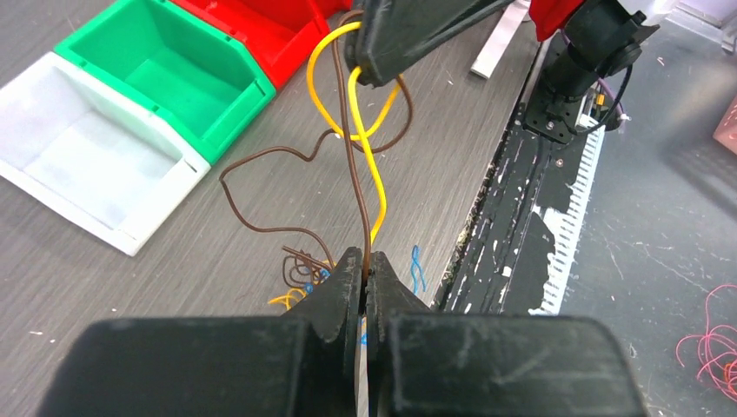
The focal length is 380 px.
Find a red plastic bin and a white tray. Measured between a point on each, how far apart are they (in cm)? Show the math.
Red plastic bin: at (280, 28), depth ~ 51.8 cm
White tray: at (96, 156), depth ~ 41.7 cm
Offset across the image ~ 26.6 cm
Depth offset = 51.8 - 41.7 = 10.1 cm
Distance = sqrt(offset across the image**2 + depth offset**2) = sqrt(26.6**2 + 10.1**2) = 28.5 cm
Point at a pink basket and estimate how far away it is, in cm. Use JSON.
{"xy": [725, 134], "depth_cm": 54.8}
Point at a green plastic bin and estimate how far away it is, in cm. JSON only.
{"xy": [147, 48], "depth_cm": 45.8}
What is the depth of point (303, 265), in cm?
41.2
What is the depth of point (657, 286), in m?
0.47
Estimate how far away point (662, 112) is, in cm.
57.1
